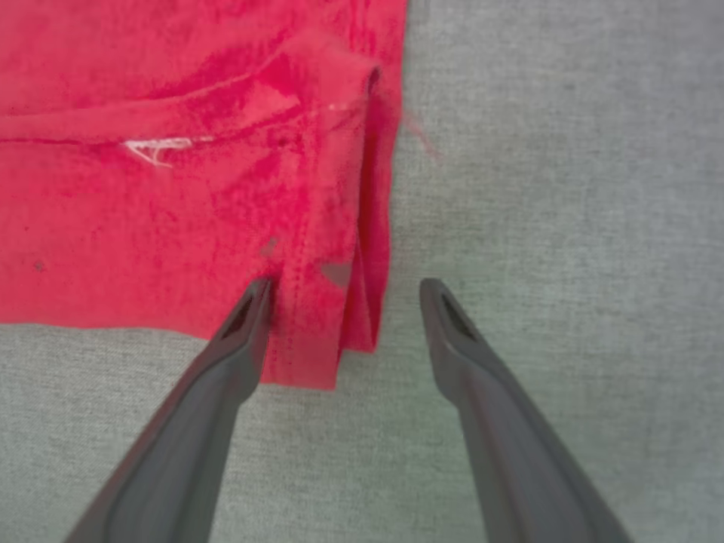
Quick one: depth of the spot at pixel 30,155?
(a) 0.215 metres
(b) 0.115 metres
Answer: (b)
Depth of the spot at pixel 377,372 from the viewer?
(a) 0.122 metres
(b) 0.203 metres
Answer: (a)
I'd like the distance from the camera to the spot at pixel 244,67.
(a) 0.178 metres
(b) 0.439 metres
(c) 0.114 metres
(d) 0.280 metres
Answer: (c)
